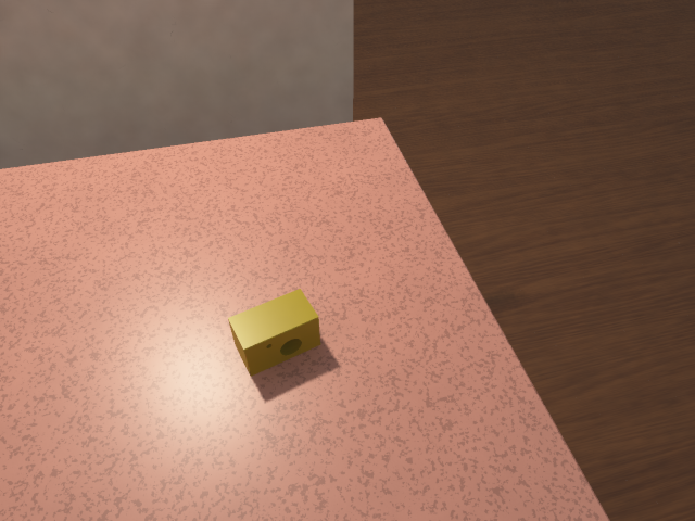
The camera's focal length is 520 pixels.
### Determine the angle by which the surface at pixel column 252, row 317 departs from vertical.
90°

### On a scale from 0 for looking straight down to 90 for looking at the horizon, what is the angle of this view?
44°

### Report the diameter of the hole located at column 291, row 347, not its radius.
0.018 meters

